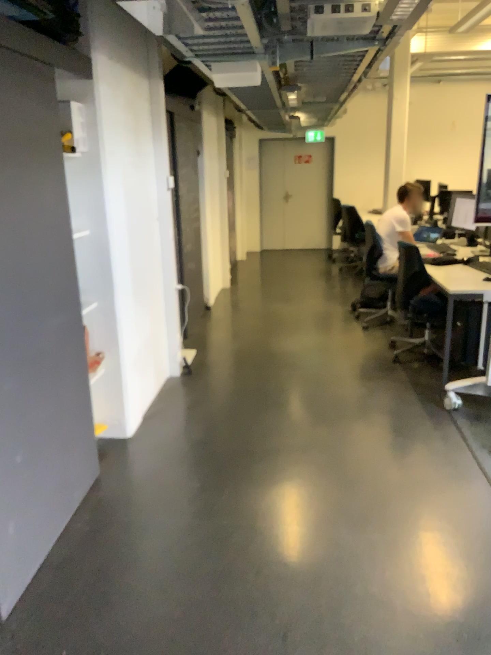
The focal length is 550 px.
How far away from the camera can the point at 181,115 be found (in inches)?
195

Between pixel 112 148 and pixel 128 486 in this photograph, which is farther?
pixel 112 148

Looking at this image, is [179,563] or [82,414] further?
[82,414]

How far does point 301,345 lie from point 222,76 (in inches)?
98.3

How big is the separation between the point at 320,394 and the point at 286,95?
7.51 ft

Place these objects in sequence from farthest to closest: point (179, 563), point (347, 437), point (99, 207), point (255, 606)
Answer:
point (347, 437) → point (99, 207) → point (179, 563) → point (255, 606)

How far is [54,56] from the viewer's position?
2346mm

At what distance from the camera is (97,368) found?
3236 mm

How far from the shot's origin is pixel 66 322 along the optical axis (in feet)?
8.33

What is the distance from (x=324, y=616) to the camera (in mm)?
1980

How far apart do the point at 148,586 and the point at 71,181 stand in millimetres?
1920

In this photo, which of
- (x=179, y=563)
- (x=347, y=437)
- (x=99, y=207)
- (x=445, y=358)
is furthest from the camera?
(x=445, y=358)

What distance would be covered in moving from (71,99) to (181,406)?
205cm

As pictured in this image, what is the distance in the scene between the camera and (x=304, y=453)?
312 cm

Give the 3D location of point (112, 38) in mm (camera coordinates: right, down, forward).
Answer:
(-738, -1577, 3072)

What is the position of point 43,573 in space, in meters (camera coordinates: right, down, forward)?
(-0.81, 1.02, 2.22)

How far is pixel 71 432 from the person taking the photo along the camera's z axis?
8.64ft

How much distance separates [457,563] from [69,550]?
1.62 meters

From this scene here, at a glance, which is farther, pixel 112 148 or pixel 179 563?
pixel 112 148

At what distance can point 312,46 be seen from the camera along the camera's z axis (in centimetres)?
255

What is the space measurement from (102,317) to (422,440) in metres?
2.00

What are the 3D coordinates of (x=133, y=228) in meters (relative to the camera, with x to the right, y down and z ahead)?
(-0.70, -0.58, 3.46)

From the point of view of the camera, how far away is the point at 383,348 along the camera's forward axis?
185 inches
